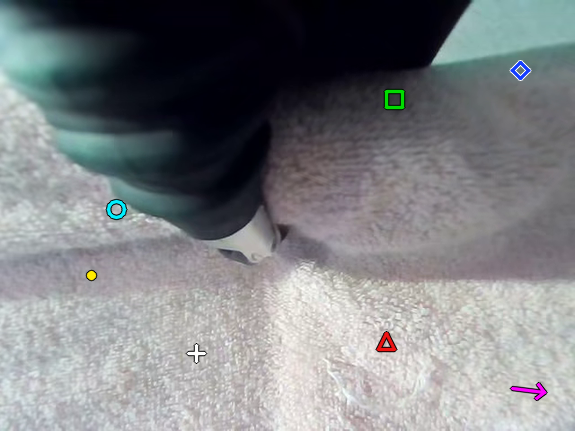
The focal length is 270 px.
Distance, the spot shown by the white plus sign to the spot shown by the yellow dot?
5.3 cm

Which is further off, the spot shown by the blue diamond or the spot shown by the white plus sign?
the spot shown by the white plus sign

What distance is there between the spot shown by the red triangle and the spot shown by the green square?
8.8 cm

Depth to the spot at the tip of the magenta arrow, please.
10.3 cm

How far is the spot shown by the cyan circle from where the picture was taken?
9.7 cm

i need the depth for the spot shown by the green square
8.8 cm

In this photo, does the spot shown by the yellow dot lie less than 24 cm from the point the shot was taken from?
yes

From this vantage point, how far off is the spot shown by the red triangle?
10.5 cm

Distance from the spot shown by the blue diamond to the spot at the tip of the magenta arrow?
12.0 cm

